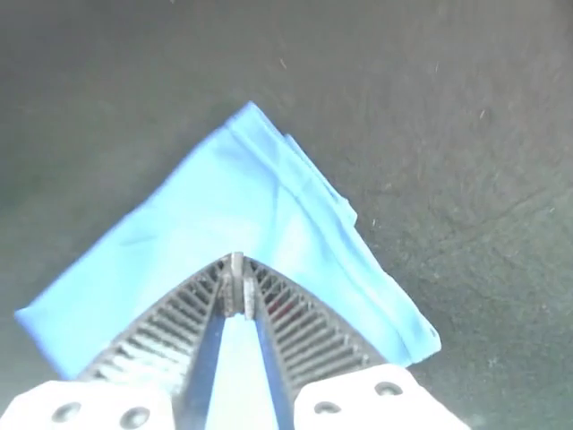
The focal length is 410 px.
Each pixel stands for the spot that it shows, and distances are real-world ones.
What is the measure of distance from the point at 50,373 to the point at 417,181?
0.235 meters

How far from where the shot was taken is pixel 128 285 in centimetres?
22.9

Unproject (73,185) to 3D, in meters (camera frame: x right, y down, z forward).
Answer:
(-0.119, -0.014, 0.241)

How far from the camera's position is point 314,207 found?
0.712 feet

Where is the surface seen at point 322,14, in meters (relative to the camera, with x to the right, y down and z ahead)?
(0.025, -0.108, 0.226)

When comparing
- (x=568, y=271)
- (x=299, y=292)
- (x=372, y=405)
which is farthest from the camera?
(x=568, y=271)

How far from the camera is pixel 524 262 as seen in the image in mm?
212

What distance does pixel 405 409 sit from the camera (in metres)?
0.072

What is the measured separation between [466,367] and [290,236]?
114mm

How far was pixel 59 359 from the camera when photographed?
0.768 feet

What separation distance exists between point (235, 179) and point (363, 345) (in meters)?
0.147

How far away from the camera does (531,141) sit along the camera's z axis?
8.40 inches

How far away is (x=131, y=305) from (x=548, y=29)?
0.270 m

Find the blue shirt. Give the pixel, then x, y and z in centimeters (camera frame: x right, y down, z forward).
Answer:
(243, 206), at (-1.8, -0.2, 22.3)

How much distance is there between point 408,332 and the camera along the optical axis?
19.9 cm

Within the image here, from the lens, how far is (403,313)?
20.1 cm

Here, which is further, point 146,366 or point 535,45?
point 535,45
